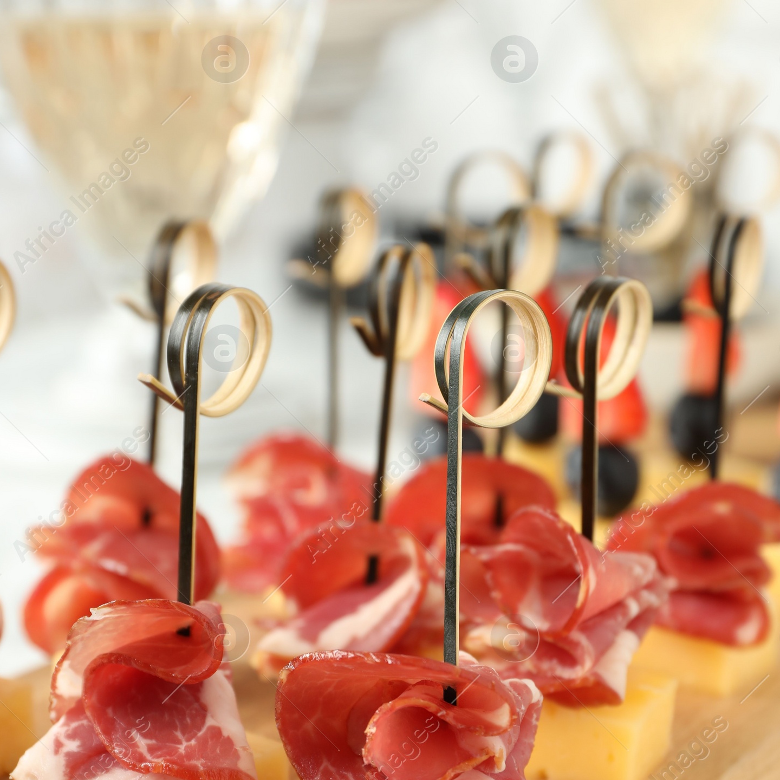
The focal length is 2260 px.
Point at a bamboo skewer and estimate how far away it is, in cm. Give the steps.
Location: (489, 420)
Edges: (447, 696), (501, 291)
Size in the image = sqrt((501 - 447)^2 + (696 - 291)^2) = 409 px
Actual size: about 6.0 cm
Depth = focal length * actual size / size in the image = 2260 * 6.0 / 409 = 33.2 cm
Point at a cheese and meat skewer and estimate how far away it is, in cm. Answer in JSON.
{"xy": [431, 717], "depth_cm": 33.2}
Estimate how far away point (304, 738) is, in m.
0.341
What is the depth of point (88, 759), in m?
0.344
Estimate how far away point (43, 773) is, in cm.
34.2
